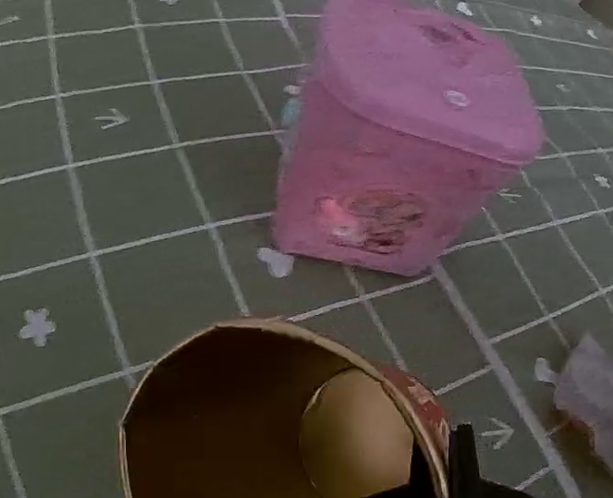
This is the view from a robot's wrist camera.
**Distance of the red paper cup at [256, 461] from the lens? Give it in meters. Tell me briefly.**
Measured from the camera, the red paper cup at [256, 461] is 0.145 m away.

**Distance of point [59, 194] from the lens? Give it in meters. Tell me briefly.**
Measured from the camera, point [59, 194] is 0.214 m away.

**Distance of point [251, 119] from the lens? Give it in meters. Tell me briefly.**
Measured from the camera, point [251, 119] is 0.270 m away.

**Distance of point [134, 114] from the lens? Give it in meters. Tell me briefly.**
Measured from the camera, point [134, 114] is 0.251 m away.

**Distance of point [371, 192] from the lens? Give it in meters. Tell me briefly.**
Measured from the camera, point [371, 192] is 0.190 m away.

